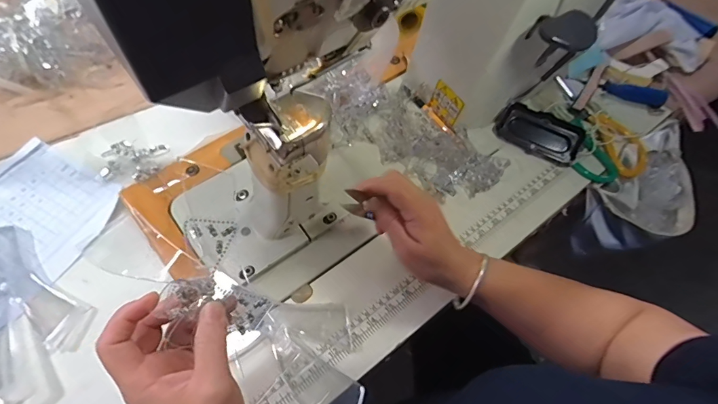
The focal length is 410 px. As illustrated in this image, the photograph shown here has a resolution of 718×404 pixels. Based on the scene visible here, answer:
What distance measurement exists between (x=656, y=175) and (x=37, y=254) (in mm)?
797

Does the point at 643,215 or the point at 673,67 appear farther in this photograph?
the point at 673,67

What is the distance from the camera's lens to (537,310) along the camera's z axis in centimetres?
37.7

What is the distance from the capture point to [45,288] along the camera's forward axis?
435mm

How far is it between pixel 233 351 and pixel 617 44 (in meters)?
0.715

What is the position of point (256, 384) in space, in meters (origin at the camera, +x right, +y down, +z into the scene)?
(-0.101, 0.179, 0.401)

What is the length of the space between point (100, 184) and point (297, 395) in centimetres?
36.5

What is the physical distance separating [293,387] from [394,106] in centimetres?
37.4

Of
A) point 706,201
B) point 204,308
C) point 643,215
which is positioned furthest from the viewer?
point 706,201

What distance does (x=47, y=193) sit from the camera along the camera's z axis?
508 mm

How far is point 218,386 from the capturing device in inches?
10.13

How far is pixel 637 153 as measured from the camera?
0.553 metres

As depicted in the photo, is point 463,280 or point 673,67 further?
point 673,67

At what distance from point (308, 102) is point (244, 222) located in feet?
0.610

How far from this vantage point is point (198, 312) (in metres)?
0.281

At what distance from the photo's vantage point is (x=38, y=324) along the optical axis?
41.8cm

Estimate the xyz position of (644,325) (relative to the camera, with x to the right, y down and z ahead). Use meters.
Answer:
(0.248, 0.107, 0.354)

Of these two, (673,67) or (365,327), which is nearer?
(365,327)

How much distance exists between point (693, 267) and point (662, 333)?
1332mm

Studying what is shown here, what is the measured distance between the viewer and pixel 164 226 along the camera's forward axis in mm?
468

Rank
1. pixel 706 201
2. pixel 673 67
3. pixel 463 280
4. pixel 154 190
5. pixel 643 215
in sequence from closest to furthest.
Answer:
pixel 463 280
pixel 154 190
pixel 643 215
pixel 673 67
pixel 706 201

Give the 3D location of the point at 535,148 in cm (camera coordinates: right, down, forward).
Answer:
(24.6, -7.5, 56.8)

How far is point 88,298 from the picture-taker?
441 millimetres
